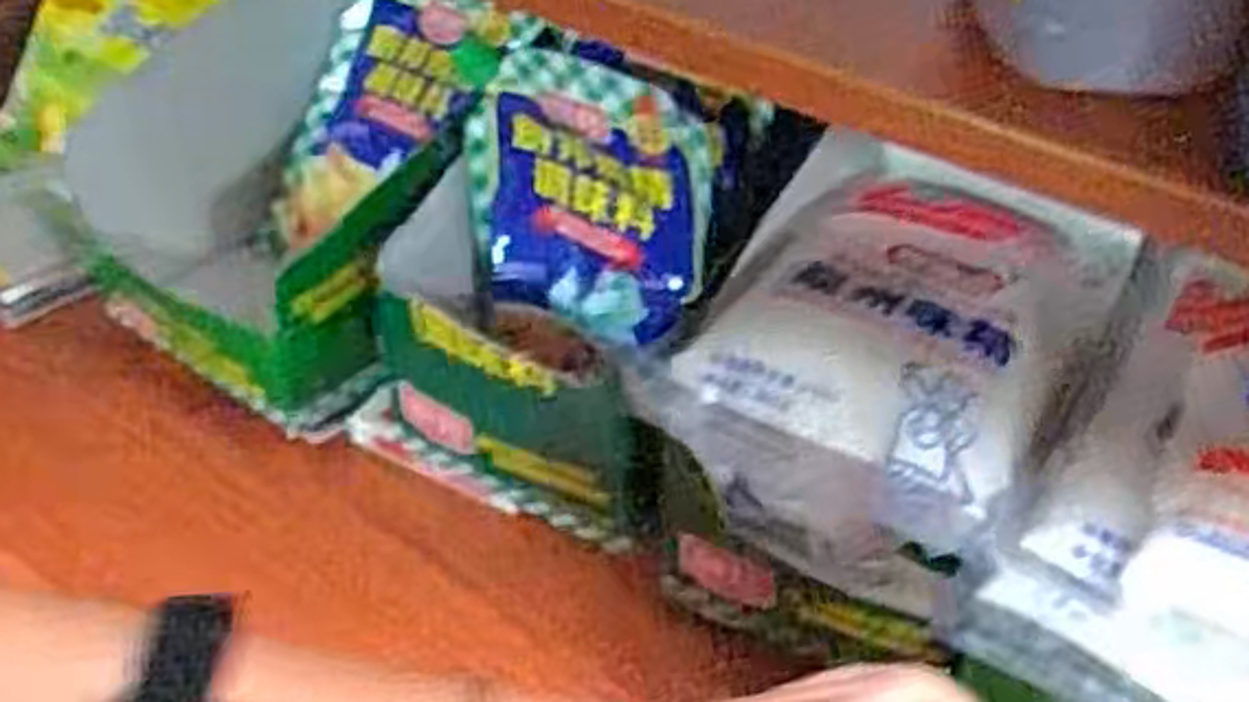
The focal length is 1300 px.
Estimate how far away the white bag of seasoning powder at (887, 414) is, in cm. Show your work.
Edge pixels: (986, 178), (772, 562)
Actual span ~ 19.1 cm
Span in pixels = sqrt((986 - 772)**2 + (562 - 178)**2) = 440 px
Depth = focal length * actual span / span in pixels = 1300 * 19.1 / 440 = 56.4 cm
